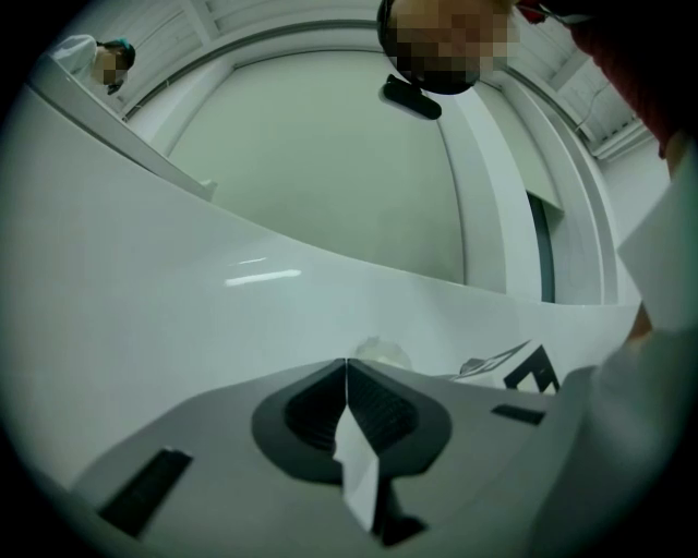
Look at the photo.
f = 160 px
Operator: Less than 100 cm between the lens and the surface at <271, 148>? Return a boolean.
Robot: true
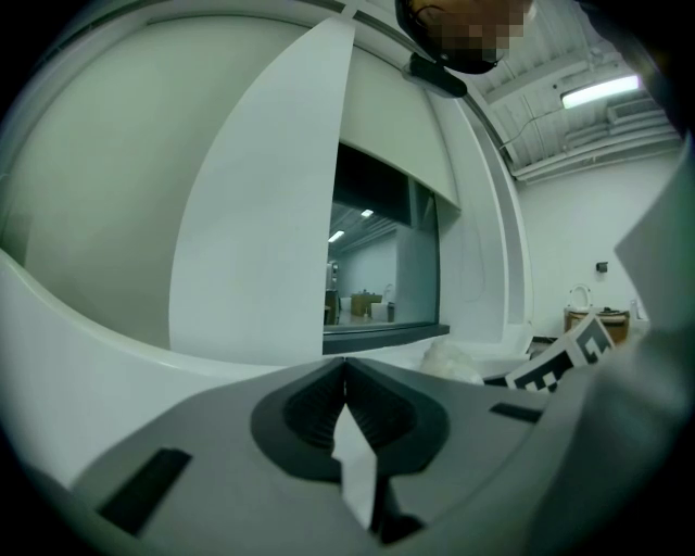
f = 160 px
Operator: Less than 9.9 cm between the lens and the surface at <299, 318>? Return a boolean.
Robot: false
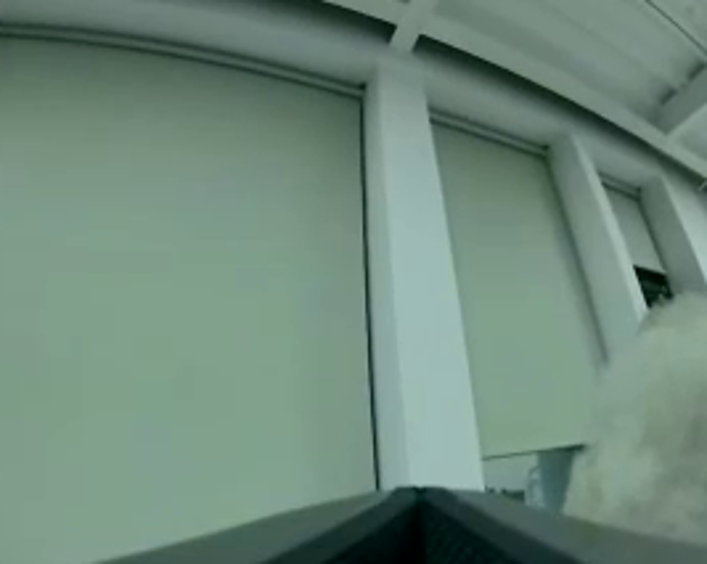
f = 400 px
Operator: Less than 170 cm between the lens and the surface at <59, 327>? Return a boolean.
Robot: true
